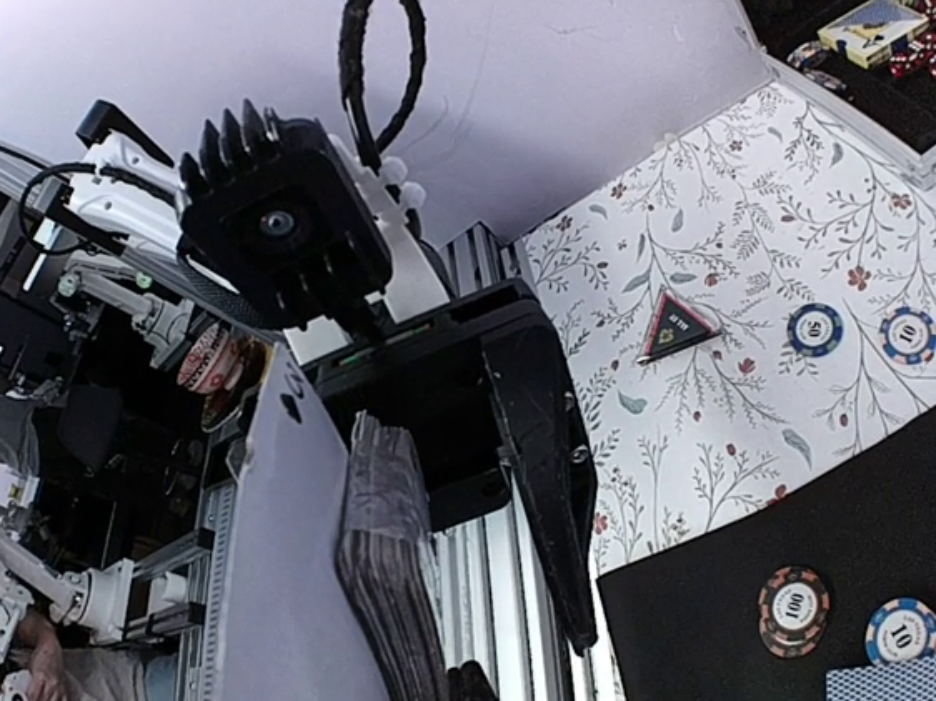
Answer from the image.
1. For alignment with the triangle, would you move the gripper left or right?
right
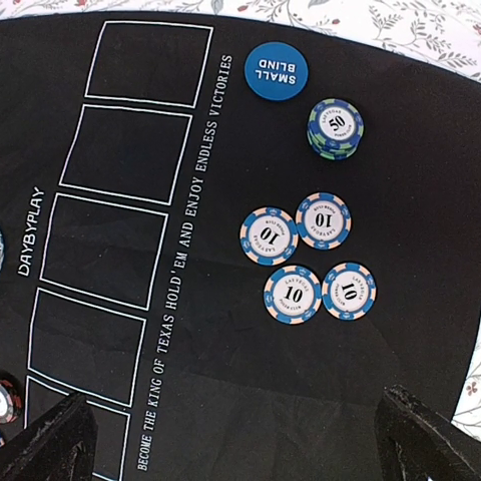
2. For alignment with the blue chip seen at (275, 65), would you move the gripper left or right?
right
